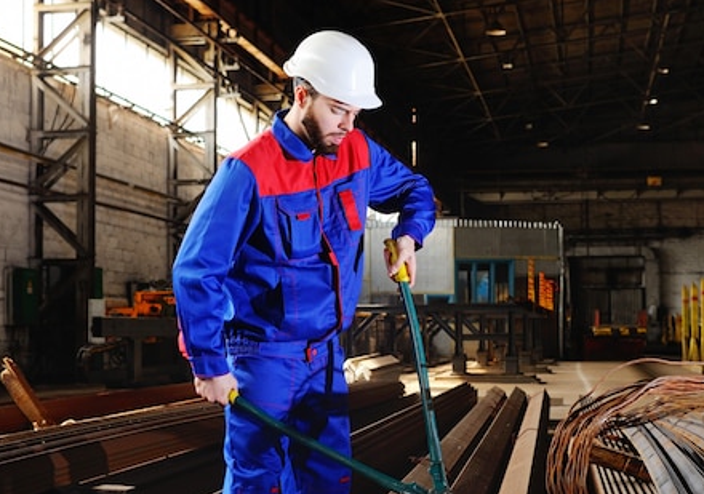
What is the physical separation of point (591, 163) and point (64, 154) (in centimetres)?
1774

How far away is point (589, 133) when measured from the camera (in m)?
23.5

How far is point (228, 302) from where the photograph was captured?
2151 mm

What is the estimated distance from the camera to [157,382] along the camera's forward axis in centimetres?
1019

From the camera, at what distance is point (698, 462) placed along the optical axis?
244 centimetres

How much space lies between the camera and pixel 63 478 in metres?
2.93

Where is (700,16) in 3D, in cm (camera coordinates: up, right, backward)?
(497, 752, -1648)

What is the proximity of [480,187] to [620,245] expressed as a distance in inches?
186

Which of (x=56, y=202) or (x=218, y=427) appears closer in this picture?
(x=218, y=427)

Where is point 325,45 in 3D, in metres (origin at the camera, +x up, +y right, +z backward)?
(0.56, -0.07, -2.16)

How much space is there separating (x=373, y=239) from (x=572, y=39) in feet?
21.0

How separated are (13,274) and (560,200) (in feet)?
55.5

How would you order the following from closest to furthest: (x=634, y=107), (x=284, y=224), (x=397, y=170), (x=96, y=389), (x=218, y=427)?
(x=284, y=224), (x=397, y=170), (x=218, y=427), (x=96, y=389), (x=634, y=107)

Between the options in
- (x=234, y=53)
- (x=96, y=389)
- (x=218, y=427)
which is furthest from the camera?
(x=234, y=53)

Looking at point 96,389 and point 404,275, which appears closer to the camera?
point 404,275

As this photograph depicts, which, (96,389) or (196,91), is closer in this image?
(96,389)

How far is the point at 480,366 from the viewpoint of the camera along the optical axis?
1223 centimetres

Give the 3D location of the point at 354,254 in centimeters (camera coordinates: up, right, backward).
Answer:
(-3, 1, -234)

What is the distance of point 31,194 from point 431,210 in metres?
9.02

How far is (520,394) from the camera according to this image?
6.13 meters

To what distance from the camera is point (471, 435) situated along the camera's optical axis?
379cm

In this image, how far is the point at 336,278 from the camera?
2245 millimetres

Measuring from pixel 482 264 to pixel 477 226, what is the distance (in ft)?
2.91
